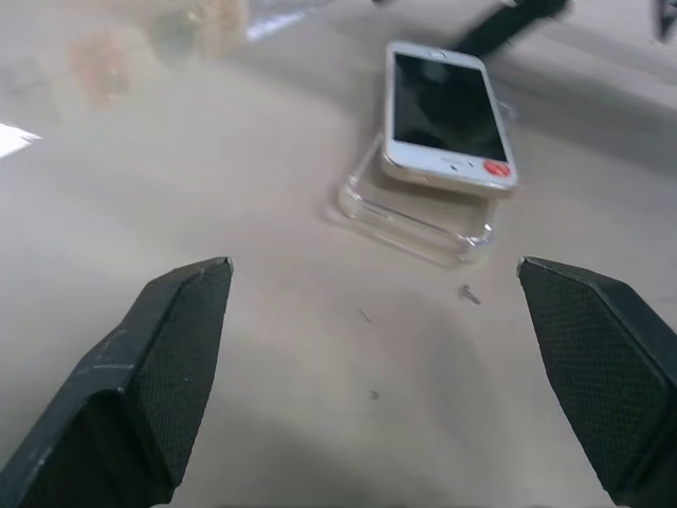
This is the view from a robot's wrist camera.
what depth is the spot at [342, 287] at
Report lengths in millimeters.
Approx. 132 millimeters.
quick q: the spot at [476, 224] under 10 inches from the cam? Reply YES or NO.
YES.
